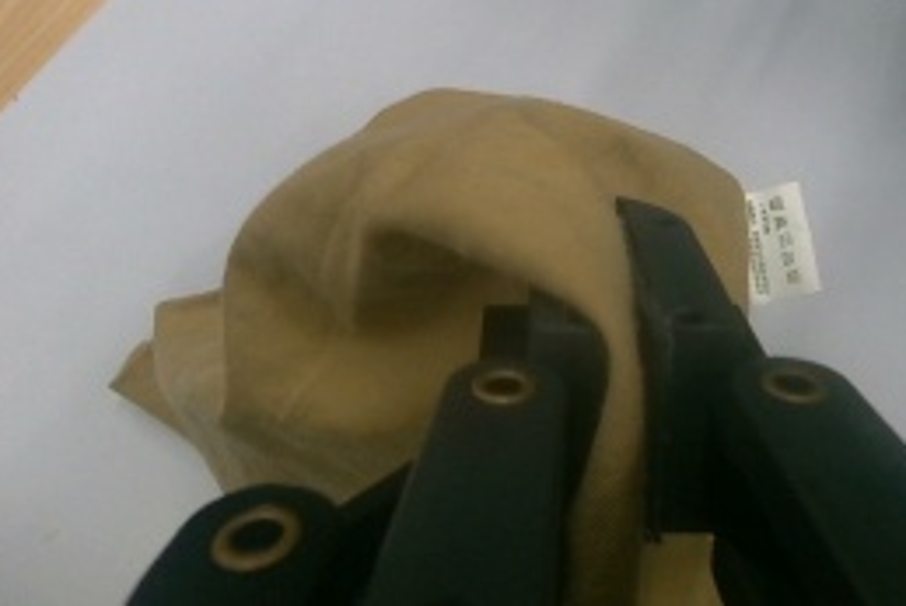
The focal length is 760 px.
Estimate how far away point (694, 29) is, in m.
0.383
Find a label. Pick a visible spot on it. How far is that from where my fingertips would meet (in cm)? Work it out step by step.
Where the fingertips would meet: pixel (586, 271), depth ≈ 11.4 cm
Label: pixel (781, 236), depth ≈ 33.6 cm
Forward = object depth − fingertip depth = 33.6 − 11.4 = 22.2 cm
Right of the fingertips ≈ 10.5 cm
Down from the fingertips ≈ -0.1 cm
Total distance = √(forward² + right² + down²) = √(22.2² + 10.5² + (-0.1)²) = 24.6 cm
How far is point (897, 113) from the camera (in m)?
0.358
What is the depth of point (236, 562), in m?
0.056
